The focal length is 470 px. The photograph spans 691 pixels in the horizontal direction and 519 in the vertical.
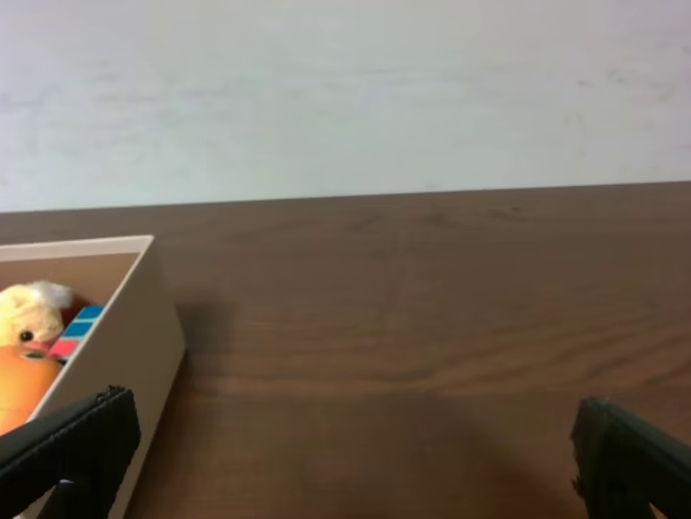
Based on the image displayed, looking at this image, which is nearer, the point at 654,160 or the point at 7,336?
the point at 7,336

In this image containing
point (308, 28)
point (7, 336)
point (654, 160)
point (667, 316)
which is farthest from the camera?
point (654, 160)

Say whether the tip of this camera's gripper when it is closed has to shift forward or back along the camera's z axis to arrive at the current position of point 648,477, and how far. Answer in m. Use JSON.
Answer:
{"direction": "back", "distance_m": 0.022}

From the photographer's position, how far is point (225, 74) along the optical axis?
0.530 metres

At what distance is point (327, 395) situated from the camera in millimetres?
325

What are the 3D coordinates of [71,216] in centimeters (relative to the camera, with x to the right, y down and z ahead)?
(-35.7, -5.5, 60.9)

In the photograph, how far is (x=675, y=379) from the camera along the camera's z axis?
0.317 m

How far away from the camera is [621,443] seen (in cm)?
8.1

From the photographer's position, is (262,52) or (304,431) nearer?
(304,431)

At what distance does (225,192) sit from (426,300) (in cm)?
32.5

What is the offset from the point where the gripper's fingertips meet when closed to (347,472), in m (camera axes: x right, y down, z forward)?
(0.000, 0.090, 0.179)

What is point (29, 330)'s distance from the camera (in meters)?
0.299

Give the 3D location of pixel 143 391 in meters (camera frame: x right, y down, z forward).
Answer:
(-0.124, 0.081, 0.287)

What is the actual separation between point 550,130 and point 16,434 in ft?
1.996

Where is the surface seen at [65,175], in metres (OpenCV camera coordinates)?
(-0.357, -0.108, 0.597)

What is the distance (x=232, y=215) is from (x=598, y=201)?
0.452 meters

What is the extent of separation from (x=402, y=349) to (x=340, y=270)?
129 millimetres

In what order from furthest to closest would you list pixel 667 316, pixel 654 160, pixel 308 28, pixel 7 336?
pixel 654 160 → pixel 308 28 → pixel 667 316 → pixel 7 336

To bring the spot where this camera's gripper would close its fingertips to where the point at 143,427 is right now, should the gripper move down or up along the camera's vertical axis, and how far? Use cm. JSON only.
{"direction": "down", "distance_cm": 6.8}

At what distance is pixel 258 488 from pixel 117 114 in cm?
47.2

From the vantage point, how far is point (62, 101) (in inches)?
21.54

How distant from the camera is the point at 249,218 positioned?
0.577 metres

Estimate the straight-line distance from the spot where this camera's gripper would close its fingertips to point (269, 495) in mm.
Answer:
201

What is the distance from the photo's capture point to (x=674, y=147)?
1.894 feet

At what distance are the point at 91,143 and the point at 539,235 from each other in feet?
1.767

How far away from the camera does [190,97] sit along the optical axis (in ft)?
1.779
